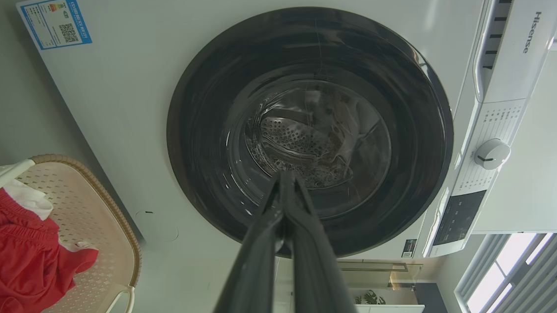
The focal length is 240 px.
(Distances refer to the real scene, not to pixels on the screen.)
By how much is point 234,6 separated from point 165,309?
0.910m

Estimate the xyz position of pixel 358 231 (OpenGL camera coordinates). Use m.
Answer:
(0.170, -0.161, -0.496)

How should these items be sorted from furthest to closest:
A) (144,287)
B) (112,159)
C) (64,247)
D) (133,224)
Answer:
1. (144,287)
2. (133,224)
3. (112,159)
4. (64,247)

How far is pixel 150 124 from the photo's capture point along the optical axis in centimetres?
44.8

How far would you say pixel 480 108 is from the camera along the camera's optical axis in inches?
15.57

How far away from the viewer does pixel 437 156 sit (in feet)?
1.232

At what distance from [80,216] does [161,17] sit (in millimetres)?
359

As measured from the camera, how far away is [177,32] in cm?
37.2

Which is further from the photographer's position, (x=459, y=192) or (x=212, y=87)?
(x=459, y=192)

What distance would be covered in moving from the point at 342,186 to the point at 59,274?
547 mm

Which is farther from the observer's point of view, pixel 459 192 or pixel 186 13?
pixel 459 192

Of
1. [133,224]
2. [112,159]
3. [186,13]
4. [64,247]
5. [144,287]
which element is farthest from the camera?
[144,287]

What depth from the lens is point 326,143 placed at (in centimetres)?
47.7

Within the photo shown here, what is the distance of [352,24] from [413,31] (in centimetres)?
8.7

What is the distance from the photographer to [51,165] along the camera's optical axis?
33.3cm

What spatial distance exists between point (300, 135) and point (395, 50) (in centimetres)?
21.3

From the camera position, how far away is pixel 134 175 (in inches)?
20.17

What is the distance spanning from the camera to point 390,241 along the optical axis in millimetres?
518

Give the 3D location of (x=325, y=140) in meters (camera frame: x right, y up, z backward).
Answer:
(0.094, 0.031, -0.473)

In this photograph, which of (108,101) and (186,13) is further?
(108,101)

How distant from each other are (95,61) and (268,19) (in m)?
0.305

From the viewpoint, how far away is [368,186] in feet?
1.526

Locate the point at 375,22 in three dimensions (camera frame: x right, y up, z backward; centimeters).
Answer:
(13.4, 18.6, -33.4)
